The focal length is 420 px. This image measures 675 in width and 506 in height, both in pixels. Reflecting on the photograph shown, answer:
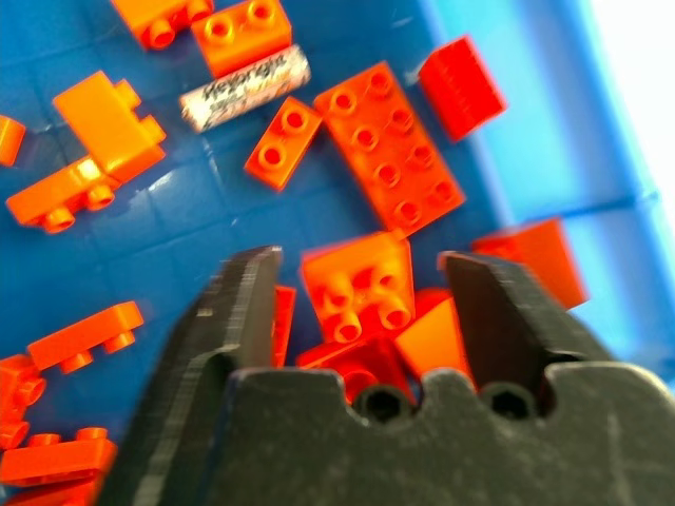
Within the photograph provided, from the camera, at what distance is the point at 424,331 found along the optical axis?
4.87 inches

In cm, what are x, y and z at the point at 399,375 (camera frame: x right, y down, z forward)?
(2.1, 3.8, 13.0)

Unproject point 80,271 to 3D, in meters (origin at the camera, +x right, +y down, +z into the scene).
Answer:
(-0.087, 0.006, 0.143)

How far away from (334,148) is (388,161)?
2.1 cm

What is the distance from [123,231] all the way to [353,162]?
8.5 cm

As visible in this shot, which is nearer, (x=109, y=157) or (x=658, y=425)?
(x=658, y=425)

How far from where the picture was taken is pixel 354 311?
124mm

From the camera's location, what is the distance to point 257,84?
146 mm

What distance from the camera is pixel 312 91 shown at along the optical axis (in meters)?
0.156

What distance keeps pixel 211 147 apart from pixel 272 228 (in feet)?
0.122

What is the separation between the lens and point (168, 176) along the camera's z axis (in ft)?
0.486

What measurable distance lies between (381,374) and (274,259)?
52mm

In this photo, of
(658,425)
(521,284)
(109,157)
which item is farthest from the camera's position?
(109,157)

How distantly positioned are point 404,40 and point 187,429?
156mm

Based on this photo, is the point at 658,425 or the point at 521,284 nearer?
the point at 658,425

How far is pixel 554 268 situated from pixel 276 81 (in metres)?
0.114

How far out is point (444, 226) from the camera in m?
0.157

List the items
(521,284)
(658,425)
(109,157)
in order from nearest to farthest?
(658,425) < (521,284) < (109,157)

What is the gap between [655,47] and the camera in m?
0.159

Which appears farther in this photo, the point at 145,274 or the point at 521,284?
the point at 145,274

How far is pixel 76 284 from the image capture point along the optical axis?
142mm

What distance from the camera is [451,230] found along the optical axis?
15.7cm

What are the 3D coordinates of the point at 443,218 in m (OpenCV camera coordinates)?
(0.042, -0.013, 0.157)
